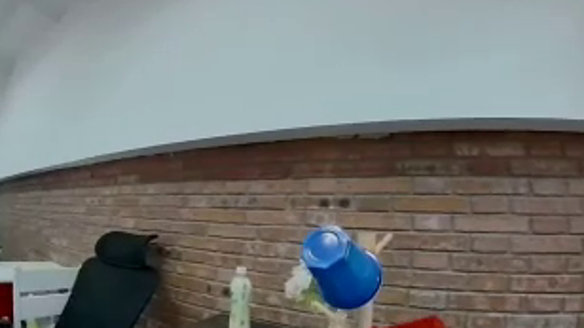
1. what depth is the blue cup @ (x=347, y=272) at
26.3 cm
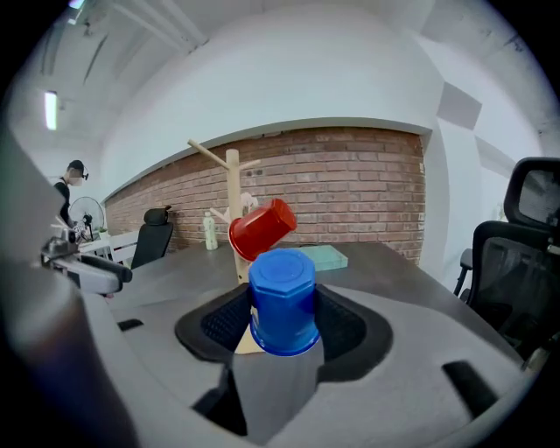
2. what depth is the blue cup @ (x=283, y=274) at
9.7 cm
